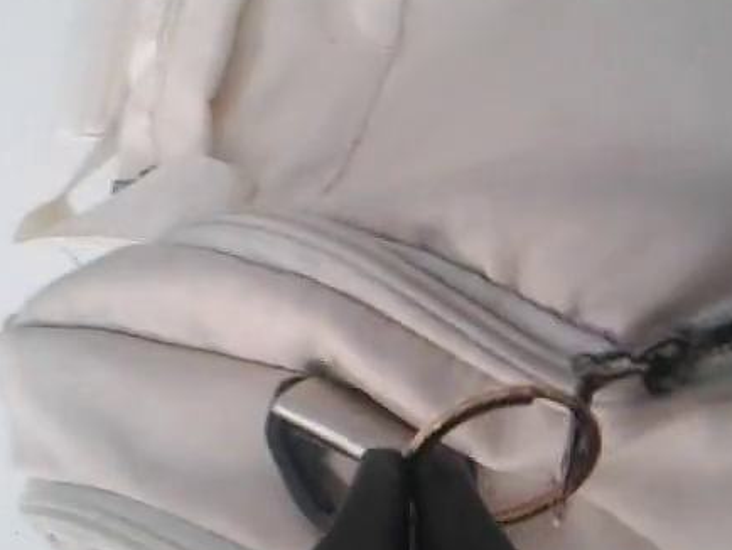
### I want the depth gap: how far behind the point at 280,498 is the point at 16,277, in cm?
29.4

### How much larger is the depth of the point at 93,76 than that of the point at 312,530, in cm?
28.5

### If I'm looking through this camera, how far away is the point at 113,46, in cm?
46.1

### What's the camera-distance offset of the point at 299,130 beyond the point at 589,27, in cm?
6.5

